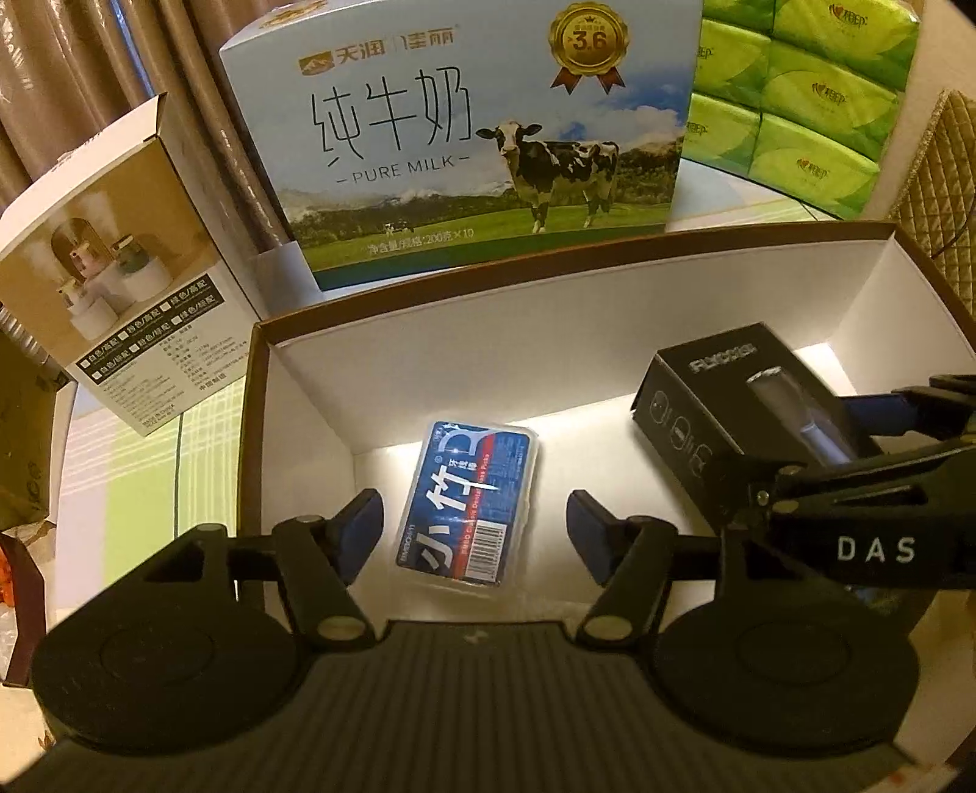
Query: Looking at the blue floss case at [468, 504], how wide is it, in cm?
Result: 5.0
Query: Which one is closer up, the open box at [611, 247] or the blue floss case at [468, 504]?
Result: open box
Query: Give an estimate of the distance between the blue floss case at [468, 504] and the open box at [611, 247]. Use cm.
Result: 11.6
